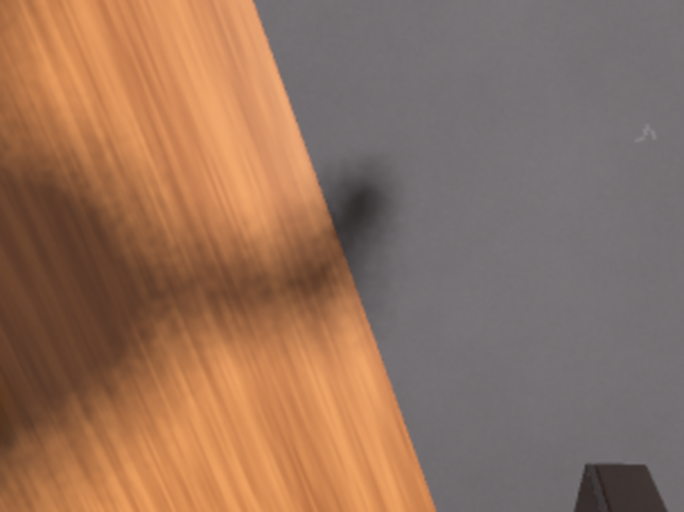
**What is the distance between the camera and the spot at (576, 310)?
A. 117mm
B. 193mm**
B. 193mm

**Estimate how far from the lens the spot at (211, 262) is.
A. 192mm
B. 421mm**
A. 192mm

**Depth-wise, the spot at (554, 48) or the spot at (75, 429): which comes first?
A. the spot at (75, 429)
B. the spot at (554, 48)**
B. the spot at (554, 48)

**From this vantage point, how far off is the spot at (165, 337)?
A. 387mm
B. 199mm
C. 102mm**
B. 199mm

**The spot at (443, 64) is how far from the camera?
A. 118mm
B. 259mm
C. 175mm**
C. 175mm

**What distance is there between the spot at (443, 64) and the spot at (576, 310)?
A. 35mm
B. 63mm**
B. 63mm

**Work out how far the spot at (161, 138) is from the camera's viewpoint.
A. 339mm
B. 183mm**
B. 183mm

